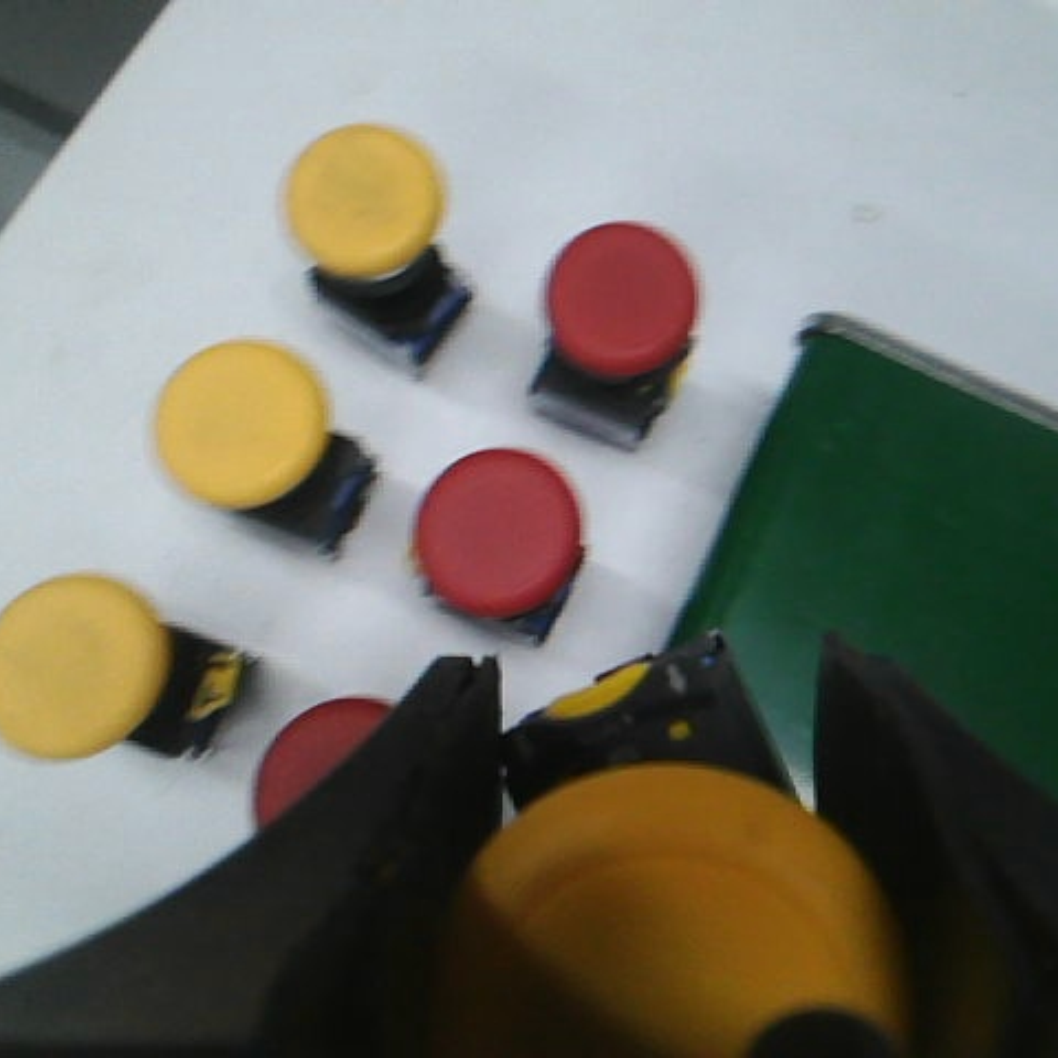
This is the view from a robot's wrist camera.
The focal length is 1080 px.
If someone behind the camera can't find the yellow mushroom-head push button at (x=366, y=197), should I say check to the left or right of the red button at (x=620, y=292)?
left
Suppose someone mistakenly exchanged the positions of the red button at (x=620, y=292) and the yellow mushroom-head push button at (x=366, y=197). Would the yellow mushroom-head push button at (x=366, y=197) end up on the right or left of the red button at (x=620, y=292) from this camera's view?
right
